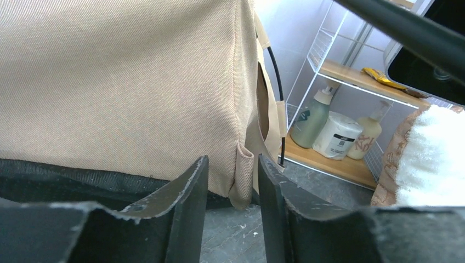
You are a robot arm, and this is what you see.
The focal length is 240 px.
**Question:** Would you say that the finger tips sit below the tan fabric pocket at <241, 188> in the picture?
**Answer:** No.

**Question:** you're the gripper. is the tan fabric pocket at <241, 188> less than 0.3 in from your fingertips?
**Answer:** No.

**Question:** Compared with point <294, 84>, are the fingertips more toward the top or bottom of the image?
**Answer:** Bottom.

